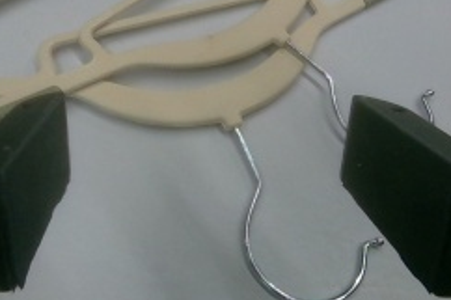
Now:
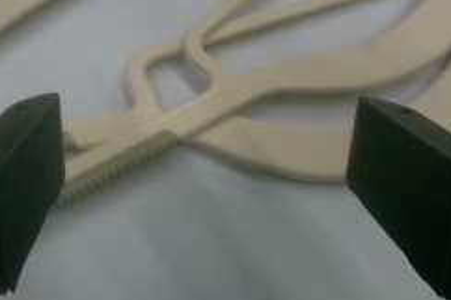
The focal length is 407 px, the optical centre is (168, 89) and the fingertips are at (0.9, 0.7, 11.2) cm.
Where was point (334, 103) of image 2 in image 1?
[181, 75]
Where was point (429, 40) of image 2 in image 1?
[255, 35]
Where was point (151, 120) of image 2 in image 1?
[46, 80]
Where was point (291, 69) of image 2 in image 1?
[149, 50]
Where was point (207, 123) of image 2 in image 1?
[84, 84]
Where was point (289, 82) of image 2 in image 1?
[147, 59]
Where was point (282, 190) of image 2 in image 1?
[131, 131]
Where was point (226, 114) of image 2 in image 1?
[99, 79]
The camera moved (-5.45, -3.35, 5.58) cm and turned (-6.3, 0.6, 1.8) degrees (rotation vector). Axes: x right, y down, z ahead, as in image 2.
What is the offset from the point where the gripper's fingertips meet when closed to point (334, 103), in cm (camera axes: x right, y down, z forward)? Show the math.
In image 1: (181, 75)
Lens distortion: small
Corrected for the turn = (181, 75) rotated by (6.3, -0.6, -1.8) degrees = (176, 30)
Disparity in x = 176 − 334 = -158 px
Pixels from centre = 176 − 168 = 8 px
Depth = (focal length × move right − pixels from centre × move ahead) ÷ disparity = (407 × (-5.45) − 8 × 5.58) ÷ (-158) = (-2218.15 − 44.64) ÷ (-158) = -2262.79 ÷ (-158) = 14.3 cm
Right of the camera = (x − centre x) × depth ÷ focal length = (334 − 168) × 14.3 ÷ 407 = 5.8 cm
Down from the camera = (y − centre y) × depth ÷ focal length = (103 − 89) × 14.3 ÷ 407 = 0.5 cm
Offset = (right, down, depth) − fingertips = (5.8, 0.5, 14.3) − (0.9, 0.7, 11.2) = (4.9, -0.2, 3.1) cm
If I closed now, would that point be between the fingertips? no
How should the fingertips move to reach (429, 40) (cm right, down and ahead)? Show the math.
In image 1: (255, 35)
Lens distortion: small
Corrected for the turn = (255, 35) rotated by (6.3, -0.6, -1.8) degrees = (250, -14)
Disparity in x = 250 − 429 = -179 px
Pixels from centre = 250 − 168 = 82 px
Depth = (focal length × move right − pixels from centre × move ahead) ÷ disparity = (407 × (-5.45) − 82 × 5.58) ÷ (-179) = (-2218.15 − 457.56) ÷ (-179) = -2675.71 ÷ (-179) = 14.9 cm
Right of the camera = (x − centre x) × depth ÷ focal length = (429 − 168) × 14.9 ÷ 407 = 9.6 cm
Down from the camera = (y − centre y) × depth ÷ focal length = (40 − 89) × 14.9 ÷ 407 = -1.8 cm
Offset = (right, down, depth) − fingertips = (9.6, -1.8, 14.9) − (0.9, 0.7, 11.2) = (8.7, -2.5, 3.7) cm
If I closed now, would that point be between the fingertips? no
